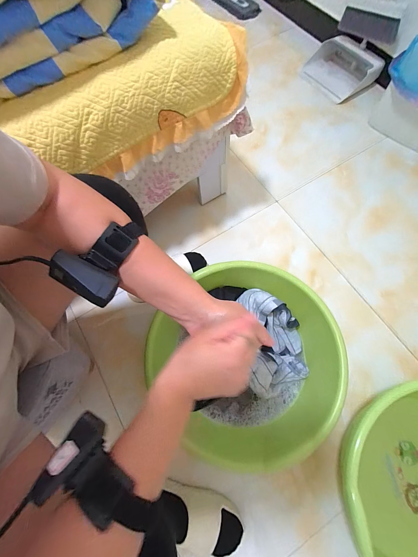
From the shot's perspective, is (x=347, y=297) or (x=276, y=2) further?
(x=276, y=2)

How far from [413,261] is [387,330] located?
0.285 m

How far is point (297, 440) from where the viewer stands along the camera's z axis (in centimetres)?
48.5

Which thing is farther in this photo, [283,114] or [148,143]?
[283,114]

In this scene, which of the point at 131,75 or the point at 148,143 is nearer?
the point at 131,75

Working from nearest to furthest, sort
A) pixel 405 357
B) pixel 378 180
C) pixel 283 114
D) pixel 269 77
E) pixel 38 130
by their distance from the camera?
1. pixel 38 130
2. pixel 405 357
3. pixel 378 180
4. pixel 283 114
5. pixel 269 77

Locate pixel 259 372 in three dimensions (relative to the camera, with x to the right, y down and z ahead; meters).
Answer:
(0.130, 0.243, 0.618)

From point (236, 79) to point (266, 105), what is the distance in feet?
2.032

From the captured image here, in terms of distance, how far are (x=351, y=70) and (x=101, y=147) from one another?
1.223 m

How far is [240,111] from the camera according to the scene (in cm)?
56.2

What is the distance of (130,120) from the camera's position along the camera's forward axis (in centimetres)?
47.2

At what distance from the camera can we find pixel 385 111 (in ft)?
3.020

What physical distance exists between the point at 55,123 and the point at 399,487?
1.066 m

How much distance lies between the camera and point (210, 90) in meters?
0.509

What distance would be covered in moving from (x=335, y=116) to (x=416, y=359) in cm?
94.0

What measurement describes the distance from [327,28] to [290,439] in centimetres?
158.1

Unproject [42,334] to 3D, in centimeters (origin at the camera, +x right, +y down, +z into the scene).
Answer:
(-29.1, 9.8, 41.9)

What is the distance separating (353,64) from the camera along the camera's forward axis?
3.419 ft

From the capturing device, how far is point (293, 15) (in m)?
1.176

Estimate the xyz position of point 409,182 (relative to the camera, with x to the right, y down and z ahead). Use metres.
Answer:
(0.737, -0.354, 0.883)

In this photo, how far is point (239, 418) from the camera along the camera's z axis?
0.626 m

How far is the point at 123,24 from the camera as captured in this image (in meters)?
0.420

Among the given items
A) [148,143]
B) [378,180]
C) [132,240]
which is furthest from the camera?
[378,180]
